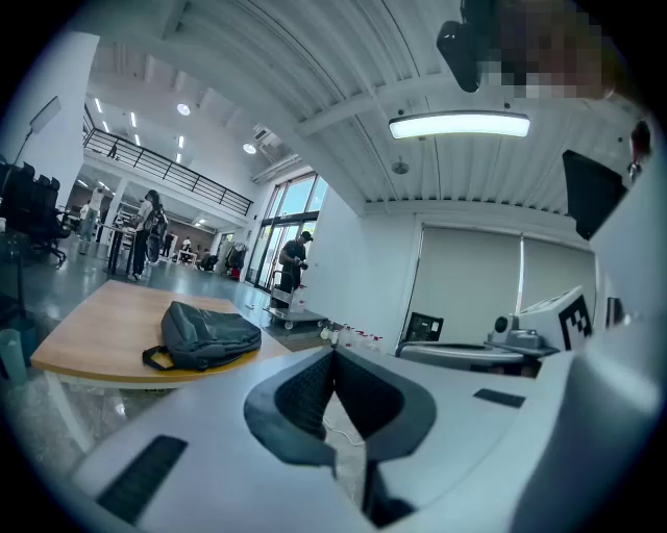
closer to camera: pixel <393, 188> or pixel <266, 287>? Pixel <393, 188>
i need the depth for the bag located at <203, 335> 0.5 metres
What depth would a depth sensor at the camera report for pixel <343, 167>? 2.1 metres
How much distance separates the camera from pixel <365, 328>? 2.6 metres
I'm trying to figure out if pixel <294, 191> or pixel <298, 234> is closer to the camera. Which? Pixel <298, 234>
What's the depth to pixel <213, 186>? 5.0 metres
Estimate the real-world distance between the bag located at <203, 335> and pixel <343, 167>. 2.5 metres
